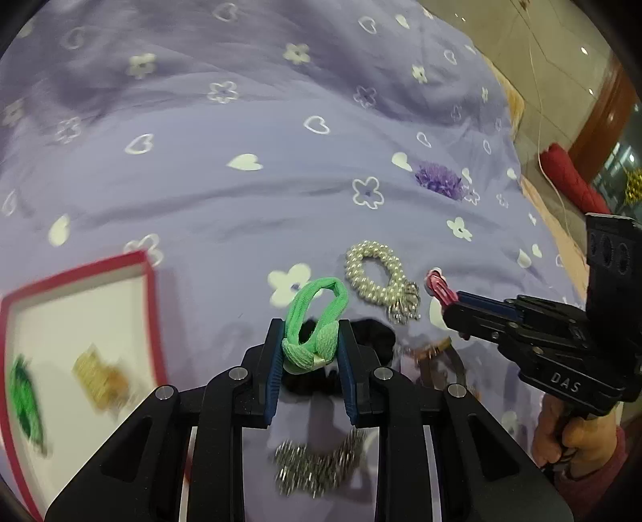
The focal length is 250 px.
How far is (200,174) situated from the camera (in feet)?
0.756

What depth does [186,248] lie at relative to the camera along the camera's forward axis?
0.644 feet

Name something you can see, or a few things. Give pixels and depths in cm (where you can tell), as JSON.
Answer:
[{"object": "lilac bedspread", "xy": [240, 209], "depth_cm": 22.4}, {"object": "pearl bracelet", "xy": [373, 272]}, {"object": "red-rimmed box", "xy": [151, 305], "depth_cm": 14.7}, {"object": "black scrunchie", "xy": [373, 335], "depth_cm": 17.0}, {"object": "green hair tie", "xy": [314, 327]}]

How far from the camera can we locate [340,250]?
0.227 m

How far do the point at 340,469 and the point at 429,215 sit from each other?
292 mm

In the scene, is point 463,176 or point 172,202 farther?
point 463,176

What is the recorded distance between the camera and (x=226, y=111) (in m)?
0.278

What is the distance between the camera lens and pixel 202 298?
17.7cm

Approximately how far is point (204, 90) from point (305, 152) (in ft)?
0.604

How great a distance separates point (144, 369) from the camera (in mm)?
138

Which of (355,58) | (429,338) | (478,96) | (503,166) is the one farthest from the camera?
(503,166)

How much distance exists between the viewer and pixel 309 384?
14.9cm

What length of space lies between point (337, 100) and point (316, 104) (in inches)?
1.78

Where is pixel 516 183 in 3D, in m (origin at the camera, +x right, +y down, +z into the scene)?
(0.609, -0.238, 0.511)

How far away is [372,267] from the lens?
0.732ft

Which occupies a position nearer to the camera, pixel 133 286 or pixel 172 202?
pixel 133 286

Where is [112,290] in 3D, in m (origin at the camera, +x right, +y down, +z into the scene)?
(-0.170, 0.023, 0.163)

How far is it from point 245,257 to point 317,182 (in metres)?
0.119
